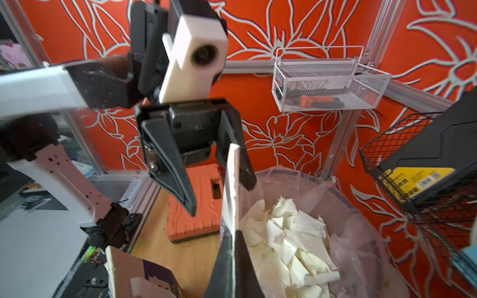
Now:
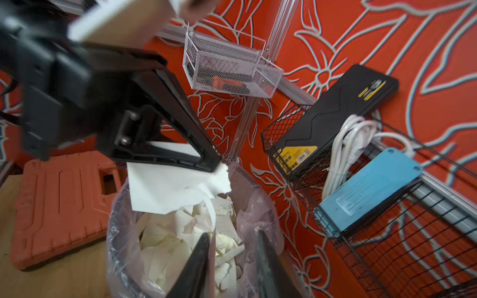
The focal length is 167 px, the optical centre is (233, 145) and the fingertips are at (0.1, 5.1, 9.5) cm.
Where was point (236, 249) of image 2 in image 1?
[329, 274]
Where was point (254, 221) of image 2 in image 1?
[351, 249]
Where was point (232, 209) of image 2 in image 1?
[325, 231]
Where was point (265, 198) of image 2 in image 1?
[366, 227]
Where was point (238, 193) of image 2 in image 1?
[331, 216]
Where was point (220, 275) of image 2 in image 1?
[311, 296]
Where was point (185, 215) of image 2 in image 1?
[275, 226]
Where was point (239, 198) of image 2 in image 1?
[333, 221]
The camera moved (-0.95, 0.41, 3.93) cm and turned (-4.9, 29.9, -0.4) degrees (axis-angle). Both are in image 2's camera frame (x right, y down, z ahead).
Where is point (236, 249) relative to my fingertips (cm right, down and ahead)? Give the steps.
Match in image 1: (329, 274)
Lens distortion: small
With the camera's turn undone = (329, 274) rotated by (4.9, -29.9, 0.4) degrees = (230, 238)
Shift in y = 238 - 249 = -11 px
Pixels from centre = 238 - 145 = 93 px
Depth = (focal length * move down - pixels from centre * move ahead) / shift = (167 * 0.41 - 93 * 3.93) / (-11) = (68.47 - 365.49) / (-11) = -297.02 / (-11) = 27.0 cm
Right of the camera ≈ 0.5 cm
Down from the camera ≈ 15.8 cm
Offset = (right, down, depth) - fingertips = (0.5, 15.8, 27.0) - (0.1, 5.1, 9.5) = (0.4, 10.7, 17.5) cm
If I closed now, would that point be between the fingertips? no
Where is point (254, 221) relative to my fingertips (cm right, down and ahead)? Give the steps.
Match in image 1: (351, 249)
Lens distortion: small
With the camera's turn undone = (351, 249) rotated by (4.9, -29.9, 0.4) degrees = (246, 214)
Shift in x = 246 - 254 = -8 px, too small to triangulate
Estimated depth ≈ 28.7 cm
Right of the camera ≈ 3.5 cm
Down from the camera ≈ 12.2 cm
Offset = (right, down, depth) - fingertips = (3.5, 12.2, 28.7) - (0.1, 5.1, 9.5) = (3.4, 7.1, 19.2) cm
If I closed now, would that point be between the fingertips? no
